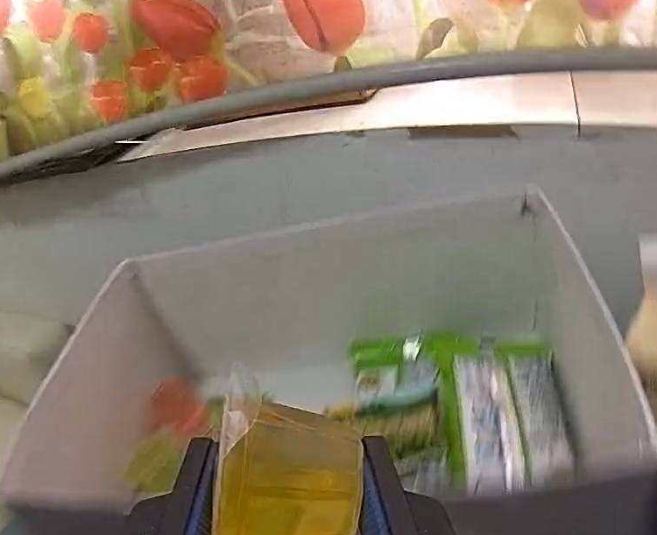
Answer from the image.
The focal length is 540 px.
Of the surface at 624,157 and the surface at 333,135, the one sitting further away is the surface at 333,135.
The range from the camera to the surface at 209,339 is 39.9cm.
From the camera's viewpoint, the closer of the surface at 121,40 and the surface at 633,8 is the surface at 633,8.
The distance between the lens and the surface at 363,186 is 47.9cm.
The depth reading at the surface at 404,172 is 45.6cm.
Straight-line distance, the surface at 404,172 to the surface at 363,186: 4.1cm.
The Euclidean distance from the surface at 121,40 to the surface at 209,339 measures 28.6cm.
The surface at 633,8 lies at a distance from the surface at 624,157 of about 11.7cm.
